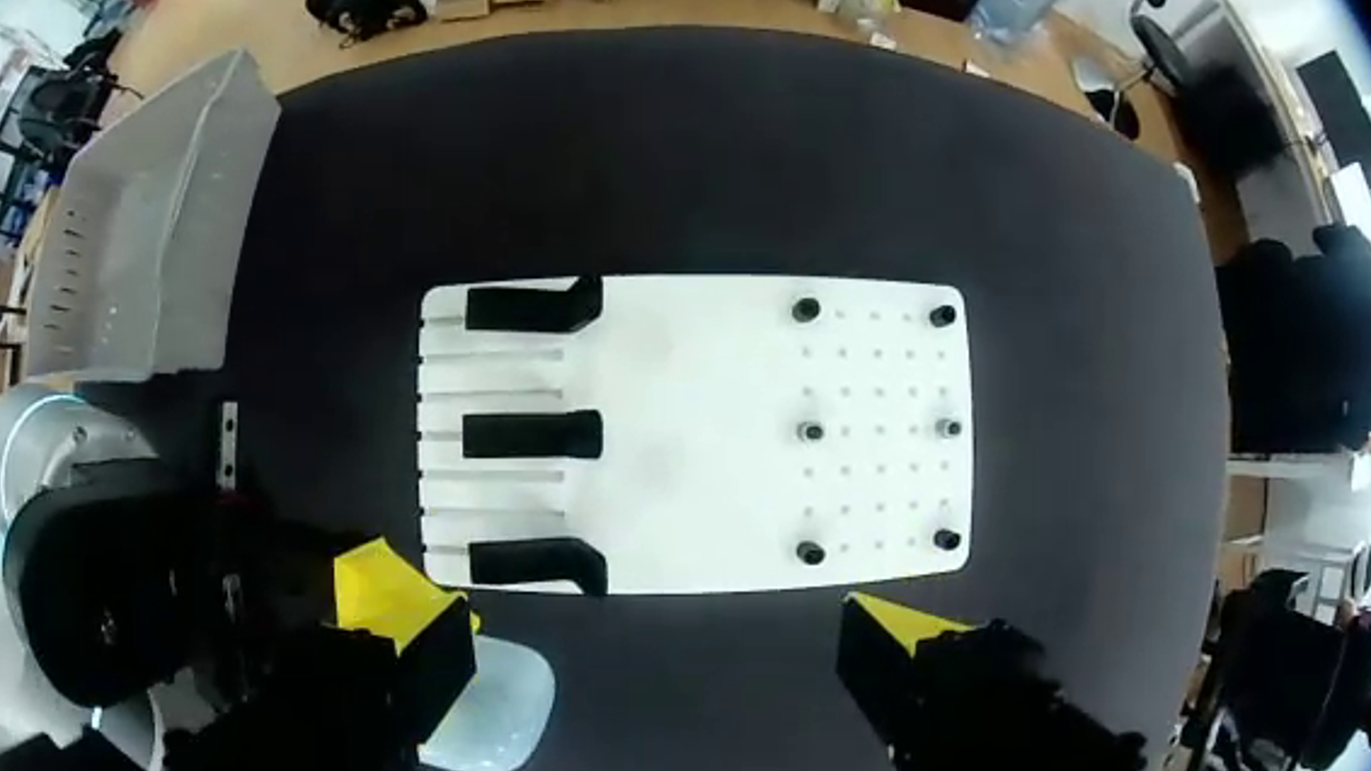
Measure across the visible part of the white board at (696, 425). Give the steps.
Real span ≈ 15.7 cm
Edges: (696, 277), (696, 592)
Apparent span = 592 - 277 = 315 px
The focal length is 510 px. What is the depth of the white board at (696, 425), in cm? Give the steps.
Depth = focal length · real span / apparent span = 510 · 15.7 / 315 = 25.4 cm
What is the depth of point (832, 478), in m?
0.25
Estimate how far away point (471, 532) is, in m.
0.24
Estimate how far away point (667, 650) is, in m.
0.25
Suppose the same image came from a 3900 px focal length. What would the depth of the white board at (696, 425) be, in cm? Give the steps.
Depth = focal length · real span / apparent span = 3900 · 15.7 / 315 = 194.4 cm
